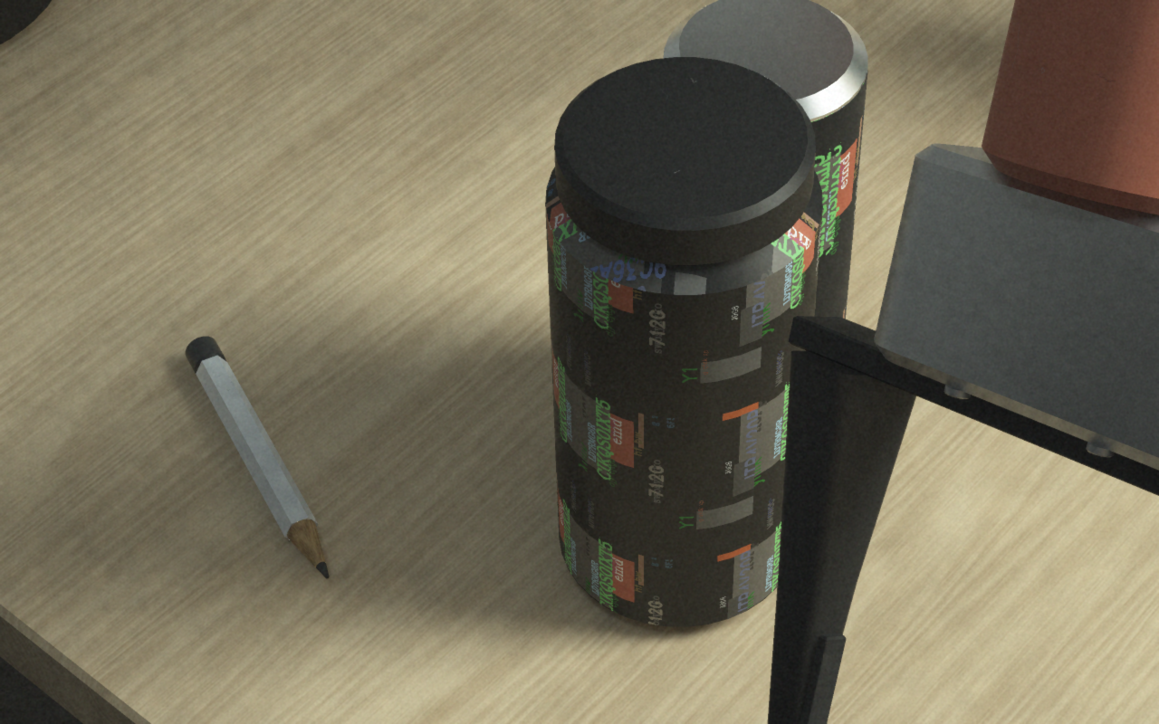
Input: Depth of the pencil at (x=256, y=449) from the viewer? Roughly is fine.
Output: The camera's distance to the pencil at (x=256, y=449) comes out to 68cm.
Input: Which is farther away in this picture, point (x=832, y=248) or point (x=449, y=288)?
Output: Of point (x=832, y=248) and point (x=449, y=288), the one farther from the camera is point (x=449, y=288).
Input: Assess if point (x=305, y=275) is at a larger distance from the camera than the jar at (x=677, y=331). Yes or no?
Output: Yes.
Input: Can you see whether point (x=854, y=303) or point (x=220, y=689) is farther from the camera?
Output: Looking at point (x=854, y=303) and point (x=220, y=689), the one further back is point (x=854, y=303).
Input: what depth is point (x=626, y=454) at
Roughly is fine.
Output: The distance from the camera to point (x=626, y=454) is 59cm.
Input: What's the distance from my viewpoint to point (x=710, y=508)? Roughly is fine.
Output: Point (x=710, y=508) is at a depth of 60cm.
